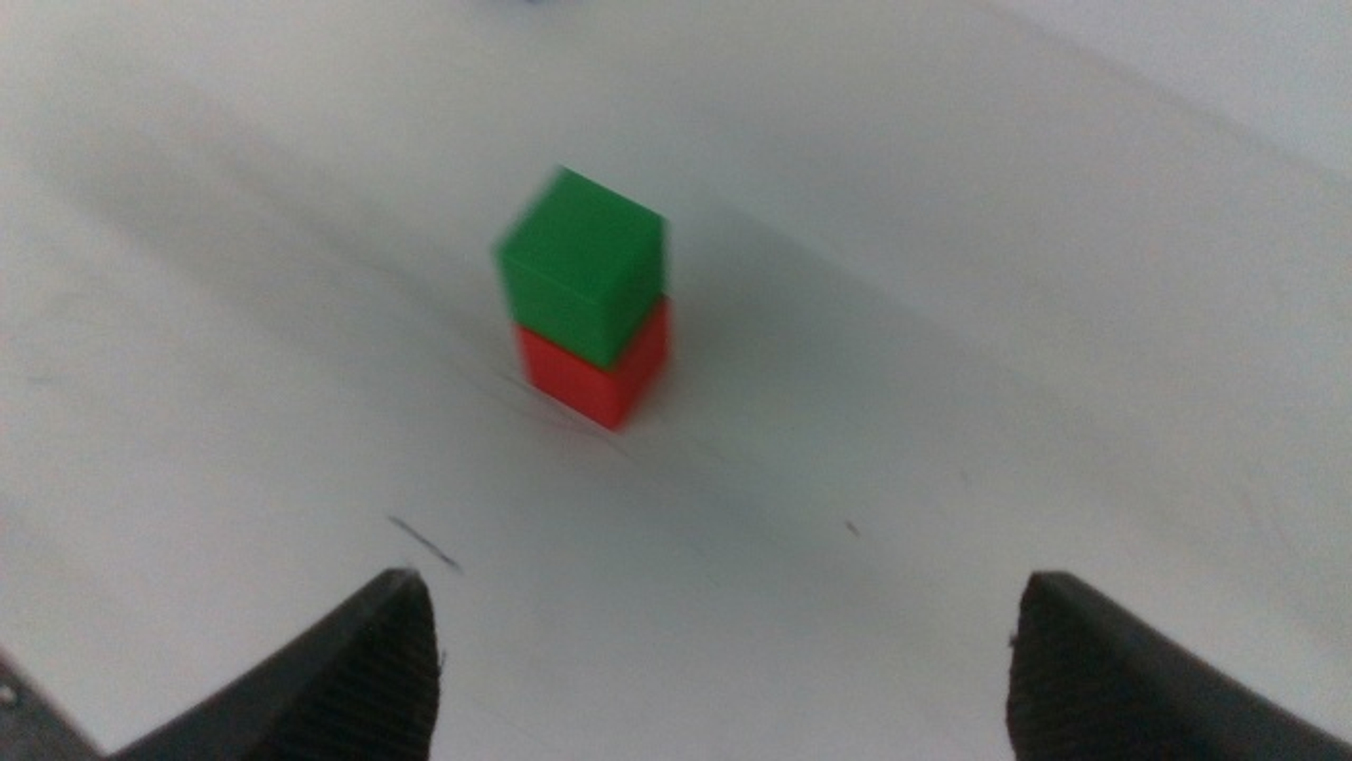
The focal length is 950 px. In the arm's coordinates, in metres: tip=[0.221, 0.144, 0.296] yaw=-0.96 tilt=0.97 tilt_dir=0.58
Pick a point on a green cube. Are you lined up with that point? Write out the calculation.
Green cube: pixel (579, 252)
Spot straight below the gripper: below the picture
Error right in the picture ~ -0.037 m
Error up in the picture ~ 0.220 m
Picture right, in the arm's axes = (cos(yaw), sin(yaw)) = (cos(-0.96), sin(-0.96)) = (0.574, -0.819)
Picture up, in the arm's axes = (-sin(yaw), cos(yaw)) = (0.819, 0.574)
Move = error right * picture right + error up * picture up = -0.037 * (0.574, -0.819) + 0.220 * (0.819, 0.574) = (0.159, 0.157) m
New position = tip + move = (0.221, 0.144) + (0.159, 0.157) = (0.380, 0.301) m
Length of the move = sqrt(0.159**2 + 0.157**2) = 0.223 m
Lined up (within 0.02 m)? 0.223 >= 0.02, so no
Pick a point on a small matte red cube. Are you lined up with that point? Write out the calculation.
Small matte red cube: pixel (603, 392)
Spot straight below the gripper: below the picture
Error right in the picture ~ -0.029 m
Error up in the picture ~ 0.204 m
Picture right, in the arm's axes = (cos(yaw), sin(yaw)) = (cos(-0.96), sin(-0.96)) = (0.574, -0.819)
Picture up, in the arm's axes = (-sin(yaw), cos(yaw)) = (0.819, 0.574)
Move = error right * picture right + error up * picture up = -0.029 * (0.574, -0.819) + 0.204 * (0.819, 0.574) = (0.150, 0.141) m
New position = tip + move = (0.221, 0.144) + (0.150, 0.141) = (0.371, 0.285) m
Length of the move = sqrt(0.150**2 + 0.141**2) = 0.206 m
Lined up (within 0.02 m)? 0.206 >= 0.02, so no
